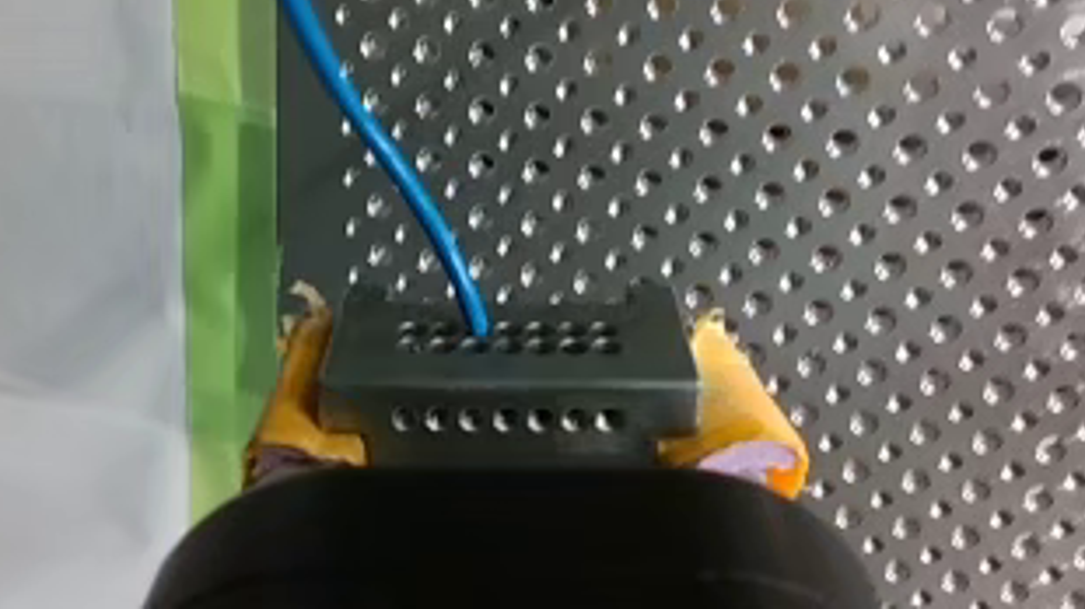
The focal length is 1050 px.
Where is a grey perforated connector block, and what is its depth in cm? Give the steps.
Position in the image: (509, 362)
Edges: (323, 374), (694, 374)
Apparent size = 694 − 323 = 371 px
Real size ≈ 4.0 cm
Depth = focal length × real size ÷ apparent size = 1050 × 4.0 ÷ 371 = 11.3 cm
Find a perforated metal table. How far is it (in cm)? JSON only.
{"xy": [971, 204], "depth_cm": 33.7}
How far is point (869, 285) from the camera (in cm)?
35.4
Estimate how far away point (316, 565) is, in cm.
7.9
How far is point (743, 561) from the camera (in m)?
0.079
